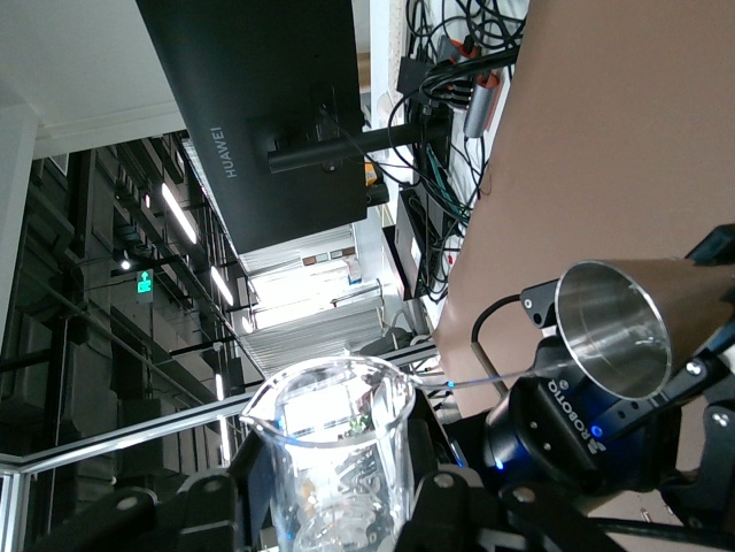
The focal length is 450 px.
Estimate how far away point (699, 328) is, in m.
0.14
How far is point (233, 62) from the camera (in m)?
0.71
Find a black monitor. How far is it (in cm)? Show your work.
Pixel: (261, 74)
Opposite edges: (186, 126), (359, 109)
Apparent size = √((359 - 186)² + (126 - 109)²) = 174 px
True size ≈ 31.1 cm
Distance from the camera = focal length × true size / apparent size = 450 × 31.1 / 174 = 80.4 cm
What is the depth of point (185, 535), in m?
0.09
